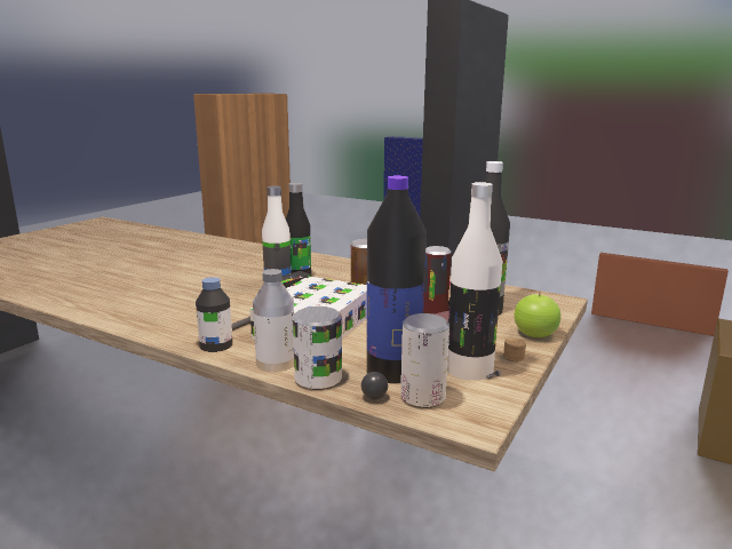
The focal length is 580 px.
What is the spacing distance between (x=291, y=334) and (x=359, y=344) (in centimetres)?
15.2

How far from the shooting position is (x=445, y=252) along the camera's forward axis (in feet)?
3.65

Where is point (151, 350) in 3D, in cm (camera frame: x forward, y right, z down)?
(101.8, -37.9, 13.4)

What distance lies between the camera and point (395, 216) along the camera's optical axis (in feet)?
2.70

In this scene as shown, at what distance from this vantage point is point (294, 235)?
50.41 inches

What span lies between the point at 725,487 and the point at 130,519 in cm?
177.3

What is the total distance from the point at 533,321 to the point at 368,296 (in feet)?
1.08

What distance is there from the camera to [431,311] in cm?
114.4

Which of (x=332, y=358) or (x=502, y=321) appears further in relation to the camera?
(x=502, y=321)

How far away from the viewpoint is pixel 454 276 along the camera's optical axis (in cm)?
87.2

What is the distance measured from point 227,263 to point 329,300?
519mm

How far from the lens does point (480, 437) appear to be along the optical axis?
753 millimetres

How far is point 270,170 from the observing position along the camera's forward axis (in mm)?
2665

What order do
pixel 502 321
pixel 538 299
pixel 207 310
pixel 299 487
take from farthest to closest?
pixel 299 487 > pixel 502 321 > pixel 538 299 > pixel 207 310

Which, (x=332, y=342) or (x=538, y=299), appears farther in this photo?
(x=538, y=299)

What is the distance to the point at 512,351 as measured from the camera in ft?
3.14

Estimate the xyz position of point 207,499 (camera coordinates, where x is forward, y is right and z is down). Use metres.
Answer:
(1.706, -0.469, 0.665)
